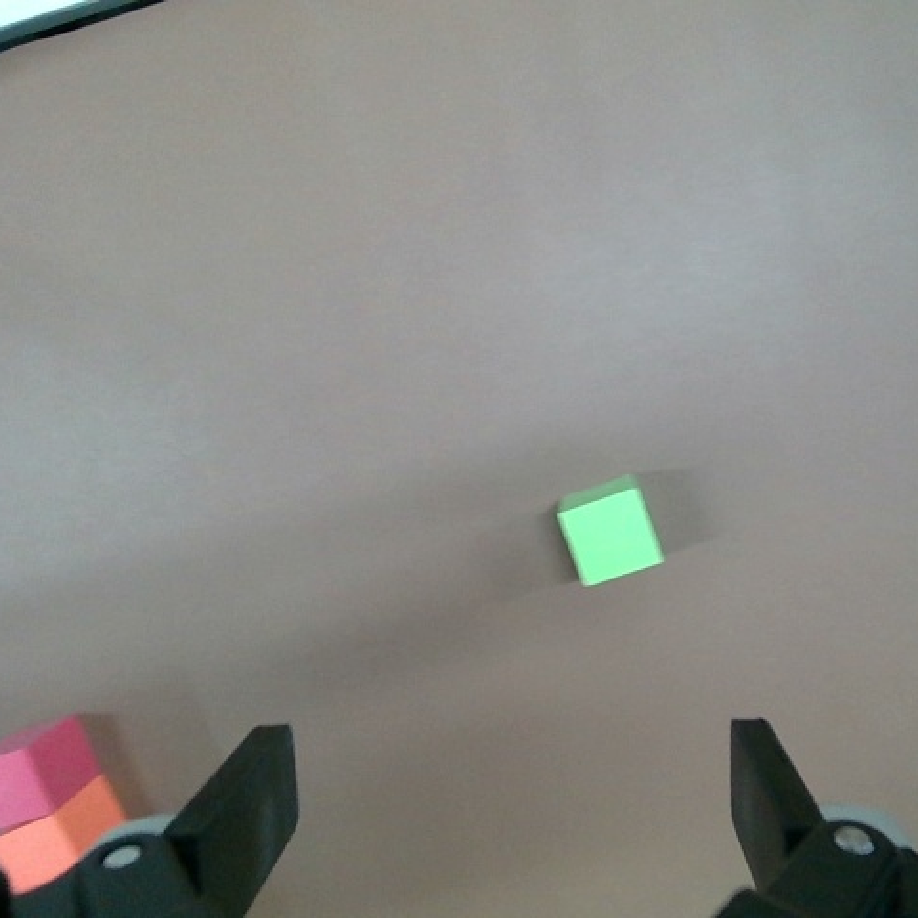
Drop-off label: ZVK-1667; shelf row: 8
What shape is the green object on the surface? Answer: It is shaped like a cube.
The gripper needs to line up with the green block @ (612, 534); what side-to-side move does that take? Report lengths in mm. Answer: Right 49 mm.
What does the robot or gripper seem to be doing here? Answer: It seems to be picking up or stacking coloured blocks.
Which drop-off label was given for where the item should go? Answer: The drop-off label is ZVK-1667.
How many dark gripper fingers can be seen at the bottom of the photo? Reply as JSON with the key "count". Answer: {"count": 2}
